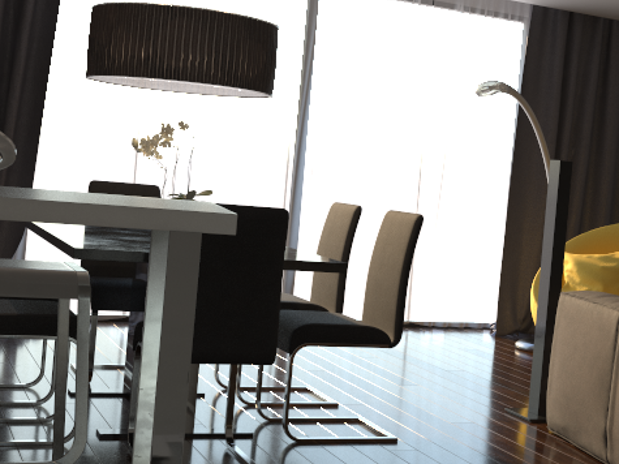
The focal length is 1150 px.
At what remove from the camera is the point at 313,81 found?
324 inches

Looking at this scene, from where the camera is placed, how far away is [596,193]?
8976mm

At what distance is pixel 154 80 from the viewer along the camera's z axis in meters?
4.60

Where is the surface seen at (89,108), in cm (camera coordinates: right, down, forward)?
(-142, -80, 757)

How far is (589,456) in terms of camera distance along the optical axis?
484 centimetres

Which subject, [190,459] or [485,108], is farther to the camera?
[485,108]

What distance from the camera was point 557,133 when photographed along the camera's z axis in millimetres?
8653

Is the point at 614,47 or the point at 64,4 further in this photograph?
the point at 614,47

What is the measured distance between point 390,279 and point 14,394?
1765 mm

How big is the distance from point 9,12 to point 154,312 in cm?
486

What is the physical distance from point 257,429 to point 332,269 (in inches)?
34.7

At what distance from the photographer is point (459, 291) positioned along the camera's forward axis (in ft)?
29.2

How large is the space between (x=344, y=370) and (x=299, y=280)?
1.84 metres

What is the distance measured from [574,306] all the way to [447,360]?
2258 millimetres

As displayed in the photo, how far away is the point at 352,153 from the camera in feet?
27.5

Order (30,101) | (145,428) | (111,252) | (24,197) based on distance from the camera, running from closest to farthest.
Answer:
1. (24,197)
2. (145,428)
3. (111,252)
4. (30,101)

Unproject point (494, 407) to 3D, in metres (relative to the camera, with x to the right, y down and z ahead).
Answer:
(0.94, 0.89, 5.79)

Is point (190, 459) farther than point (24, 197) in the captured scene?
Yes

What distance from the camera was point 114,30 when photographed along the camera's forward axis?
467 centimetres

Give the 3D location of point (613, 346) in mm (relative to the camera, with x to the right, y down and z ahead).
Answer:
(1236, 465, 4608)

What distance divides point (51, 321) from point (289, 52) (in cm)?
417

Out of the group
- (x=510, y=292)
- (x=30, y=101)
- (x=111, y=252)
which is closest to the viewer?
(x=111, y=252)

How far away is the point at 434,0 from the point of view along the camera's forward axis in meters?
8.58
